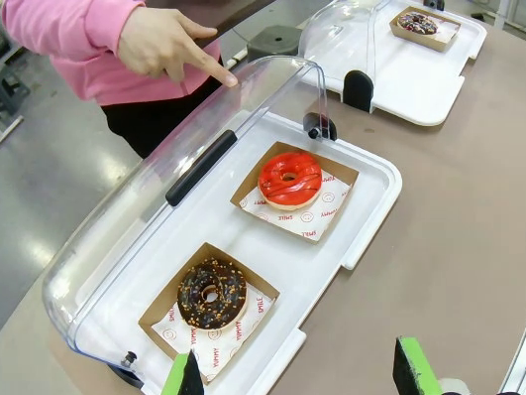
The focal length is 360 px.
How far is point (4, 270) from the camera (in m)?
1.640
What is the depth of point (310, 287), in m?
0.459
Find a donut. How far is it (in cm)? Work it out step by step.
Pixel: (215, 278)
Edges: (211, 258), (211, 329)
Apparent size = 329 - 258 = 71 px
Physical size ~ 9.3 cm
Distance = focal length * physical size / apparent size = 360 * 9.3 / 71 = 47.2 cm
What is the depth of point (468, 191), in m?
0.508
